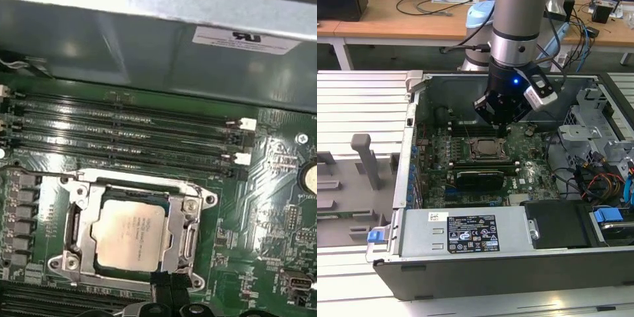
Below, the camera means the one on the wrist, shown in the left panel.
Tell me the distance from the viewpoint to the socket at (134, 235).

About 209 mm.

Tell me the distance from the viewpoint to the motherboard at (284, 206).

About 219 mm.

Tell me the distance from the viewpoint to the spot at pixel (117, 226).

About 209 mm.

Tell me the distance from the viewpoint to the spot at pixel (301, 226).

About 220 mm.

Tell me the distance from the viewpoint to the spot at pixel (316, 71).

About 125 mm.

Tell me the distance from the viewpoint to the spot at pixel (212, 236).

About 219 mm.

